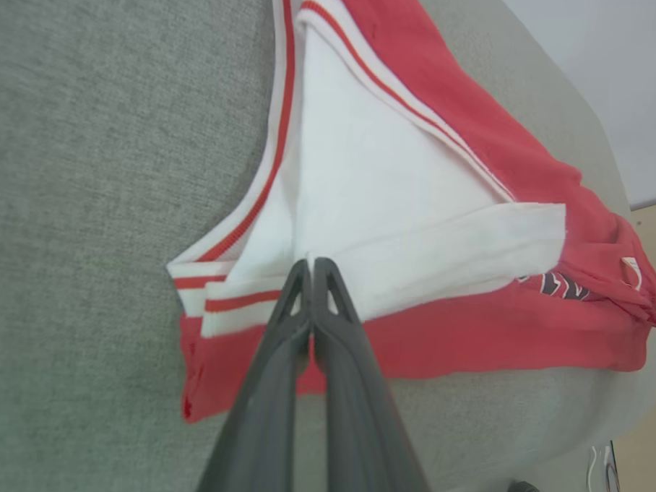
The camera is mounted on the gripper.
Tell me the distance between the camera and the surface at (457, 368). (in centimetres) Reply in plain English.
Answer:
Close to 18.7 centimetres.
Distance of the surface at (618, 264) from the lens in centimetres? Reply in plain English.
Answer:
32.0 centimetres.
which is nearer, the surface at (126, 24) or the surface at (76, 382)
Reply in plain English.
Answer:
The surface at (76, 382) is closer to the camera.
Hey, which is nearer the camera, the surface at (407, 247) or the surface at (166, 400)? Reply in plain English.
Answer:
It's the surface at (166, 400).
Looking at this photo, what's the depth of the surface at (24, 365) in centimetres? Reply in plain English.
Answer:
Its depth is about 8.2 centimetres.
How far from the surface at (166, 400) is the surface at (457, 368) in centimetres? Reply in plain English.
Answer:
About 14.7 centimetres apart.
